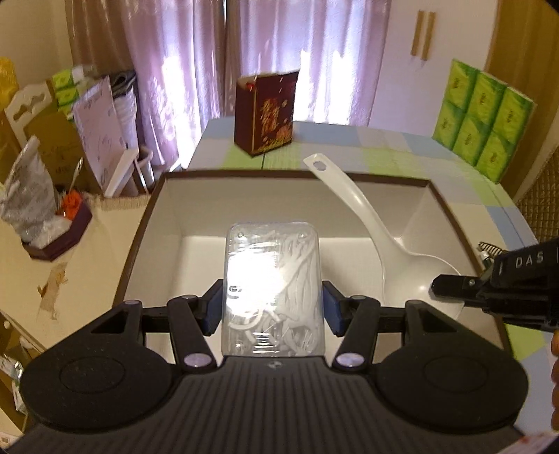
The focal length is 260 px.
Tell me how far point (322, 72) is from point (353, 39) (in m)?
0.273

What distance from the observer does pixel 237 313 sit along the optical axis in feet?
0.395

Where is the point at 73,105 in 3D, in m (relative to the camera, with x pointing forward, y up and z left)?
(0.638, 0.410, 0.704)

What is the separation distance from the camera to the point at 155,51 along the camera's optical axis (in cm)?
110.7

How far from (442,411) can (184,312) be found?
0.085 meters

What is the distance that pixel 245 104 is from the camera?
44.1 centimetres

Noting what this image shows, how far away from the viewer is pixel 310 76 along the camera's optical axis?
130.8cm

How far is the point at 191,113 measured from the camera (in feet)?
4.633

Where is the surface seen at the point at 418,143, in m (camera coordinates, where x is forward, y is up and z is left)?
(0.618, 0.217, -0.396)

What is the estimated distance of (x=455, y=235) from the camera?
0.824 feet

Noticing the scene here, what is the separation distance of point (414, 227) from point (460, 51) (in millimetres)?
732

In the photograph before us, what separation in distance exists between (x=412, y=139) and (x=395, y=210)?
1.366ft

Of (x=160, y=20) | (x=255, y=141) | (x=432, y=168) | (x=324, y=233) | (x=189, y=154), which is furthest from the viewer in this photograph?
(x=189, y=154)

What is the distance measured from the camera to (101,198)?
81.4 cm

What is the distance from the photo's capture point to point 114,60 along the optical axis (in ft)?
3.691

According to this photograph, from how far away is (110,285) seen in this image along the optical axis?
1.939ft

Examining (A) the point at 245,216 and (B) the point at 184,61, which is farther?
(B) the point at 184,61

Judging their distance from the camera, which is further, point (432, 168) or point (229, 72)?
point (229, 72)

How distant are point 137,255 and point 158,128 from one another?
152.4 centimetres

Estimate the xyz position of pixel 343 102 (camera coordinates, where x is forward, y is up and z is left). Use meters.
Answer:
(1.407, 0.717, -0.412)

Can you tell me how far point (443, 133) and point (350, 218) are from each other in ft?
1.746

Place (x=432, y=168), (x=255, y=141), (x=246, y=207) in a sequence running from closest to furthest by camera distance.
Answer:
(x=246, y=207)
(x=255, y=141)
(x=432, y=168)

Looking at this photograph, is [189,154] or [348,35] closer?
[348,35]
